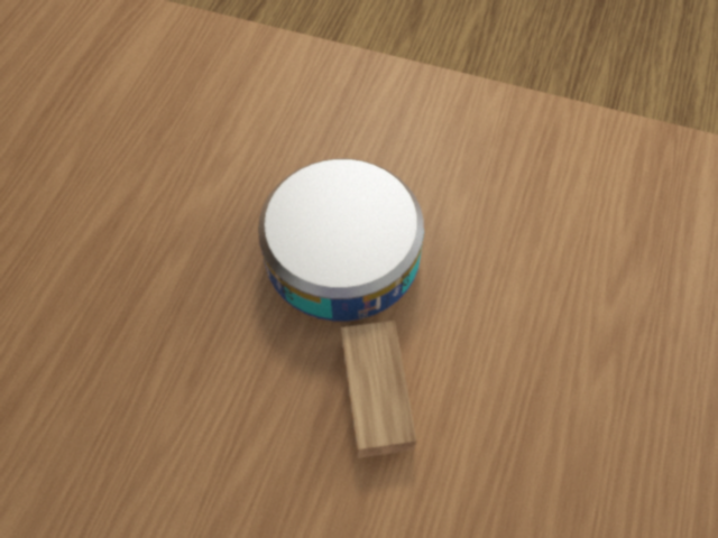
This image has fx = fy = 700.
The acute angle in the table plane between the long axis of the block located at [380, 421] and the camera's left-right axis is 82 deg.
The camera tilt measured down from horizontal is 61 deg.
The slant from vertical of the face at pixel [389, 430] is 90 deg.
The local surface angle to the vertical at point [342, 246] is 90 deg.
